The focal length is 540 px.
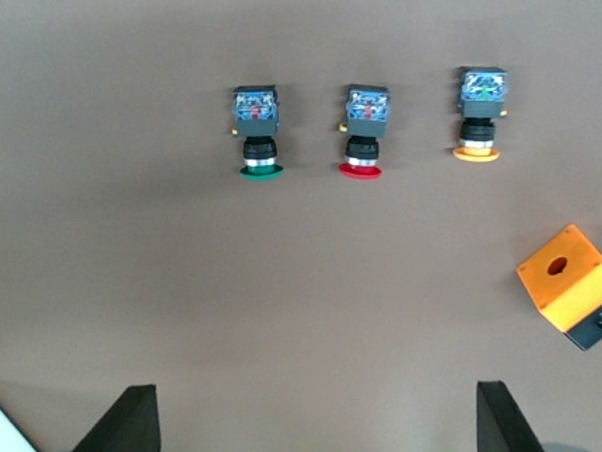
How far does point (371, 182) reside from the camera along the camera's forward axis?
0.49 metres

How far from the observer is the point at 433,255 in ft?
1.72

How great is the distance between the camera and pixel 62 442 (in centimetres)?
66.7

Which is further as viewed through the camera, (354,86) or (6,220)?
(6,220)

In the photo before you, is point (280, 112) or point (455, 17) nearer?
point (455, 17)

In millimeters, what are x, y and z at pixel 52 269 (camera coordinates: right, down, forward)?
(-244, 42, 563)

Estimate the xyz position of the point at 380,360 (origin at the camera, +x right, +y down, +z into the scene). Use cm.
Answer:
(8.6, 14.4, 58.4)

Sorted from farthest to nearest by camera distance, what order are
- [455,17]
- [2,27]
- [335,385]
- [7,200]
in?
[335,385], [7,200], [2,27], [455,17]

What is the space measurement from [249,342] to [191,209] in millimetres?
160

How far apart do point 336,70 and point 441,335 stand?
0.29 metres

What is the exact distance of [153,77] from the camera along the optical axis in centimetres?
46.9

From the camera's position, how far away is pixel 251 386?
0.61 metres

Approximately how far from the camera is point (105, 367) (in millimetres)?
613

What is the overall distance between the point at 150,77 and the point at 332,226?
0.685 feet

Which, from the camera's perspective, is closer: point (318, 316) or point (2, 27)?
point (2, 27)

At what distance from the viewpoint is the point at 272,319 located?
1.873ft

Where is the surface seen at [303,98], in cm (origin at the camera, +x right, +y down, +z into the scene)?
(0.2, -11.0, 46.6)

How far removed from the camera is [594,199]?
1.587 ft

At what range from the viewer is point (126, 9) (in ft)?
1.46

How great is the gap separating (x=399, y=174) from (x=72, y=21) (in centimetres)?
30.6

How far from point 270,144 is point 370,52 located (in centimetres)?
11.5

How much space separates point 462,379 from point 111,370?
0.38 metres

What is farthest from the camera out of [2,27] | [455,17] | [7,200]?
[7,200]
